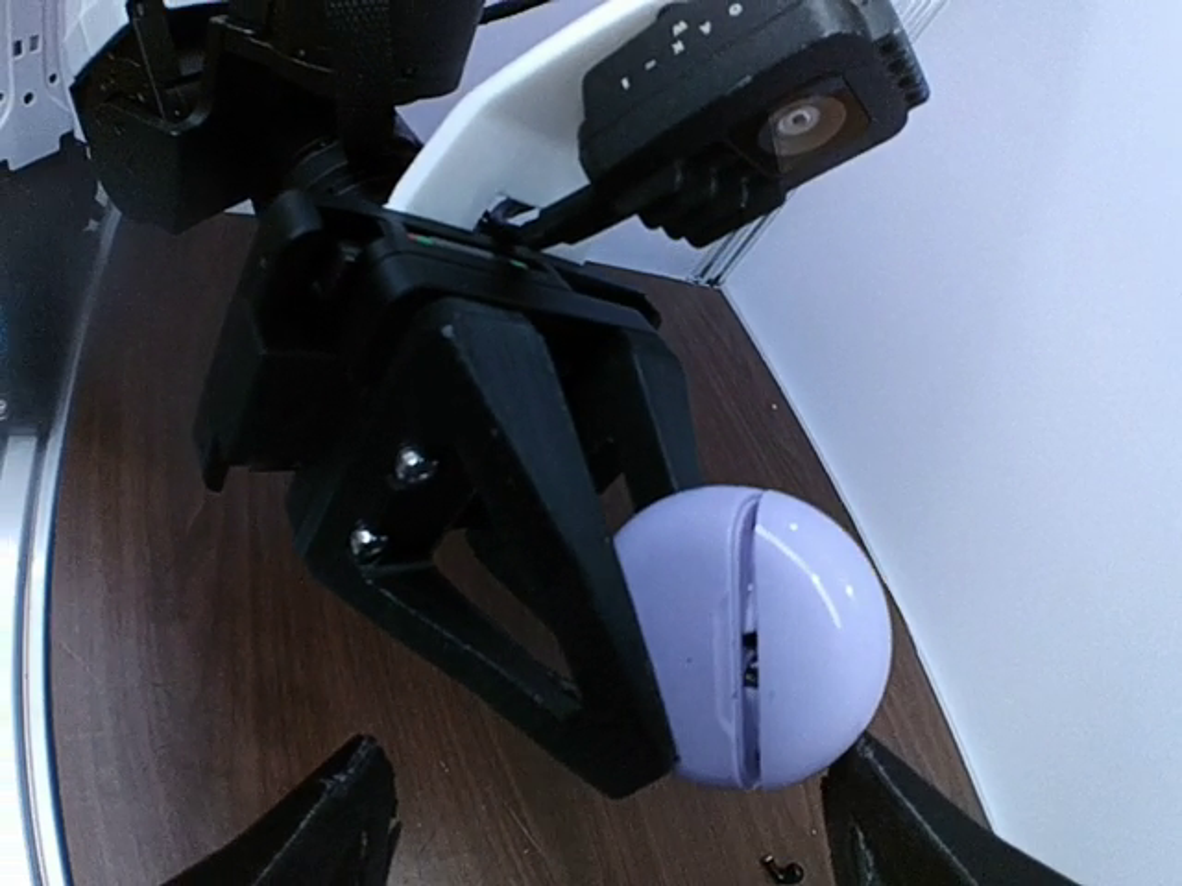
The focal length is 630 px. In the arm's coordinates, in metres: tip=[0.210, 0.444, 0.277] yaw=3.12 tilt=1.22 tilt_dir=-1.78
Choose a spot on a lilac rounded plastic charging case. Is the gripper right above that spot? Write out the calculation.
Lilac rounded plastic charging case: pixel (778, 637)
Where the gripper would land: (610, 774)
Error right in the image ~ 0.010 m
Error up in the image ~ 0.012 m
Image right, in the arm's axes = (cos(yaw), sin(yaw)) = (cos(3.12), sin(3.12)) = (-1.000, 0.022)
Image up, in the arm's axes = (-sin(yaw), cos(yaw)) = (-0.022, -1.000)
Move = error right * image right + error up * image up = 0.010 * (-1.000, 0.022) + 0.012 * (-0.022, -1.000) = (-0.010, -0.012) m
Goal = tip + move = (0.210, 0.444) + (-0.010, -0.012) = (0.200, 0.432) m
Length of the move = sqrt((-0.010)**2 + (-0.012)**2) = 0.016 m
Lined up (within 0.02 m)? 0.016 < 0.02, so yes
